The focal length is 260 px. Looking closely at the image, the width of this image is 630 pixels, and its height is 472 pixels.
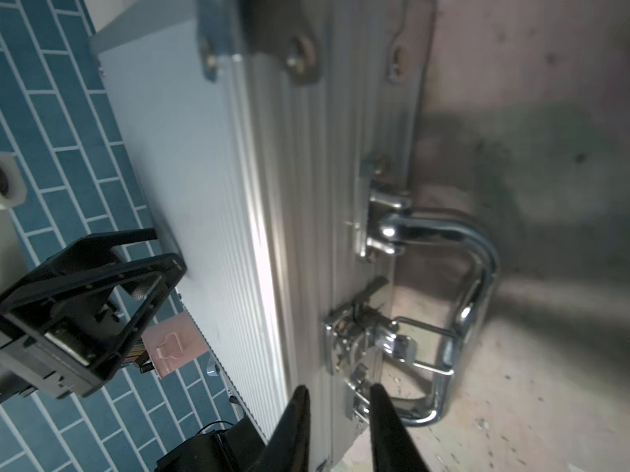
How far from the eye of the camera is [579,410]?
0.08 m

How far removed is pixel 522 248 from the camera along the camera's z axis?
7.7 cm

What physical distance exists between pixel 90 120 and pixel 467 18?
65.4 centimetres

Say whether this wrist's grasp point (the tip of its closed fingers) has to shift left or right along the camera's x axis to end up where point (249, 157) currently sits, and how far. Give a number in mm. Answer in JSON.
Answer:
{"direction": "left", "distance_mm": 24}

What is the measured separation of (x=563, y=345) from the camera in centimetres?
7.6

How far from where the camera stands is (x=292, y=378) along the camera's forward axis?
0.307ft

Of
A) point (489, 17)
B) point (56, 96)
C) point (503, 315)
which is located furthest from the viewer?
point (56, 96)

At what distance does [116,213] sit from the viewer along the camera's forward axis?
21.59 inches

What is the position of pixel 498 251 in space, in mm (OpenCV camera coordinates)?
(59, 5, 82)

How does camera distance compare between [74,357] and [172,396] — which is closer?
[74,357]

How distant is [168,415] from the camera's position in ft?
2.08

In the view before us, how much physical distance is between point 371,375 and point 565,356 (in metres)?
0.08

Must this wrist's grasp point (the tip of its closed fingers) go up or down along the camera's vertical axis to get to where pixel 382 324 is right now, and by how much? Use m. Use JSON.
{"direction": "up", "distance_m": 0.020}

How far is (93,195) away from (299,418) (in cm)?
62.5

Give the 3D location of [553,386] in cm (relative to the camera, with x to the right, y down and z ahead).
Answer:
(7.8, 4.6, 8.2)

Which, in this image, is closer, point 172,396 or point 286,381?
point 286,381

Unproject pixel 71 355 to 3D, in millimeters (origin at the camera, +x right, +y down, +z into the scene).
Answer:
(-134, 61, 152)

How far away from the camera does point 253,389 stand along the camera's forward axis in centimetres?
13.6

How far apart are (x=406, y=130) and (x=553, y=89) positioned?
0.119 feet

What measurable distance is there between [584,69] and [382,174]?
49 mm

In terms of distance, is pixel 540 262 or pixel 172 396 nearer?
pixel 540 262

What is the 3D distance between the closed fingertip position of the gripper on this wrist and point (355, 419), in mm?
62

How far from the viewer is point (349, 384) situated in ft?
0.40

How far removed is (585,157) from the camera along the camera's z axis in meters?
0.06

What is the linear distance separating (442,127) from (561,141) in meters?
0.03

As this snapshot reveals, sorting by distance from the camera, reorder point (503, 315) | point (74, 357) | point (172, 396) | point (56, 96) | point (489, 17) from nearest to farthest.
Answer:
point (489, 17) → point (503, 315) → point (74, 357) → point (56, 96) → point (172, 396)

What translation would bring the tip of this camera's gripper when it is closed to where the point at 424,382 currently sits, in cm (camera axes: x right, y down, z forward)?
(4.4, 1.6, 3.5)
